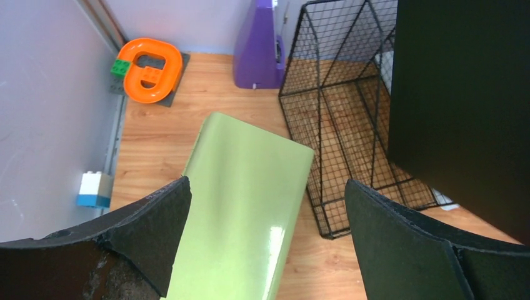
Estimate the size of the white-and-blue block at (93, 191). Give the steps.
True span ≈ 6.2 cm
Edges: (92, 206), (96, 172)
Span in the image = √((96 − 92)² + (206 − 172)²) = 34 px
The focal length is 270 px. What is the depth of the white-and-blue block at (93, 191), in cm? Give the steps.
Distance = focal length × true span / span in the image = 270 × 6.2 / 34 = 49.2 cm
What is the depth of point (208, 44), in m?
0.580
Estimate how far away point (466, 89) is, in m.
0.248
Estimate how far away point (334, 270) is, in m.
0.490
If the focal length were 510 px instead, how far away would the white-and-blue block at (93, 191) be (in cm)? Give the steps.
Distance = focal length × true span / span in the image = 510 × 6.2 / 34 = 93.0 cm
